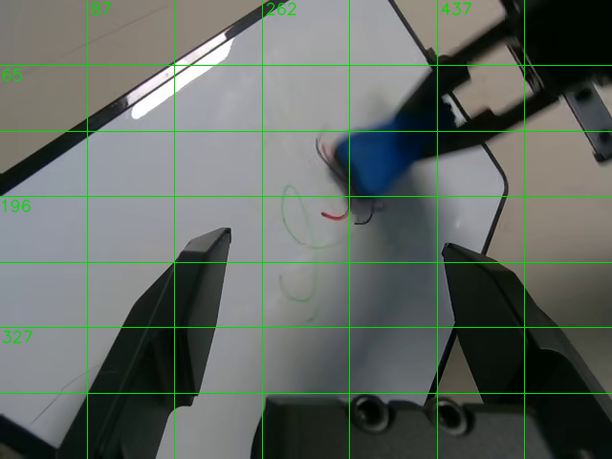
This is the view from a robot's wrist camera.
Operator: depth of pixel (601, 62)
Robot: 16.3 centimetres
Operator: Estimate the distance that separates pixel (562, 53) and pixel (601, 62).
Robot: 1.6 centimetres
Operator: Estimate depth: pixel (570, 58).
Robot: 16.7 centimetres
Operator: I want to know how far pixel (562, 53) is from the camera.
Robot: 16.8 centimetres
